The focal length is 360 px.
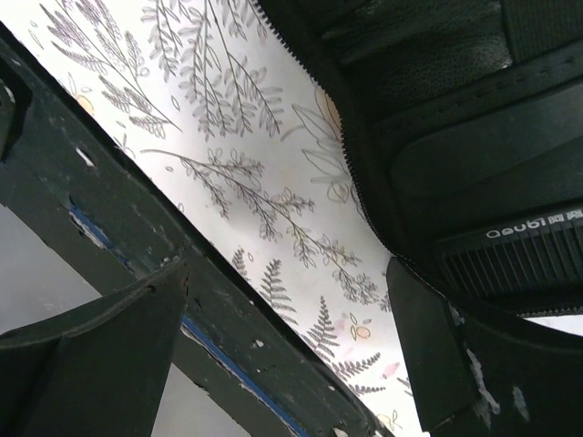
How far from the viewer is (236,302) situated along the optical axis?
212 mm

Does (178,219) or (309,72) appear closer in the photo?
(309,72)

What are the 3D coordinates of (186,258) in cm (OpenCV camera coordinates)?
(-6.1, 2.1, 20.8)

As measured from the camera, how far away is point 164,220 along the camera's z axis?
0.649 feet

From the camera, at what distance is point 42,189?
224 millimetres

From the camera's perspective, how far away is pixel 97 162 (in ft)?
0.64

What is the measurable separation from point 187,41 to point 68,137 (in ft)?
0.34

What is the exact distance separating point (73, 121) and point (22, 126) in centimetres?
4.2

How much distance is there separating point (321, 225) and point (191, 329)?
5.45 inches

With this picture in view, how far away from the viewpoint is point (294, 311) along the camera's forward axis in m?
0.19

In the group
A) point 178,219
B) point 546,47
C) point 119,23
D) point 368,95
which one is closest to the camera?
point 546,47

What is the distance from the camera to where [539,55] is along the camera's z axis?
9.4 centimetres

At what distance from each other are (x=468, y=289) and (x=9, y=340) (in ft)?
0.45

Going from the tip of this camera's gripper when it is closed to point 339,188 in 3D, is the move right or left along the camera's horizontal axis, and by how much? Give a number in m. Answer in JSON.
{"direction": "right", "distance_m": 0.020}

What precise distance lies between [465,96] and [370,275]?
8.3 centimetres

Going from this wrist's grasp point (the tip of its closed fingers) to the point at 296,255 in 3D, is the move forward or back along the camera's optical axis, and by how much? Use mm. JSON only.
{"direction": "forward", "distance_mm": 20}

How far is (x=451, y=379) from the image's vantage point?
0.298ft

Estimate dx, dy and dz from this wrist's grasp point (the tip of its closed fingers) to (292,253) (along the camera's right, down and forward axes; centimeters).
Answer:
(0.2, -0.4, 2.0)

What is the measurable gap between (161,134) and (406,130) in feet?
0.35

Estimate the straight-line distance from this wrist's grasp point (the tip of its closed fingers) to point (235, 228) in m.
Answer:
0.04

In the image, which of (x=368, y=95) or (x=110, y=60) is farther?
(x=110, y=60)

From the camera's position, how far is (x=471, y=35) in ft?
0.32

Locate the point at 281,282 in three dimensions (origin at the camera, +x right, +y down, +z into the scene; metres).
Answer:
(-0.005, 0.031, 0.183)

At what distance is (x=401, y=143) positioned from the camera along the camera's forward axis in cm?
11.7

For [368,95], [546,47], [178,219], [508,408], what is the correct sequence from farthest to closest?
[178,219] → [368,95] → [546,47] → [508,408]

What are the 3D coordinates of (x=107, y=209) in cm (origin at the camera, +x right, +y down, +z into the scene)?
(-11.0, -0.8, 21.1)

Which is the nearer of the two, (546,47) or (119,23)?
(546,47)
